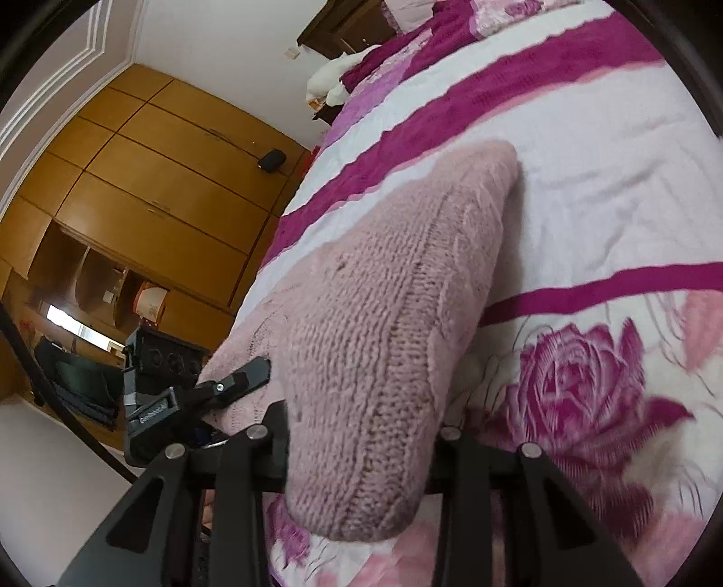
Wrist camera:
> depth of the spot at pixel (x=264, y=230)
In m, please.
1.94 meters
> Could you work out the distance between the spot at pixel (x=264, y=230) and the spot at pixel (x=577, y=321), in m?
2.07 meters
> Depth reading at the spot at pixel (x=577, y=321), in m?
0.10 meters
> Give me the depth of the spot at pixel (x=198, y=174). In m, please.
1.64 meters
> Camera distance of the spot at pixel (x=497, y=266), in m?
0.15 meters
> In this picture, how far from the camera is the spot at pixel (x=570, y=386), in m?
0.09 meters
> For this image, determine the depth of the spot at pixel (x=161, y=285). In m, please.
1.58 meters
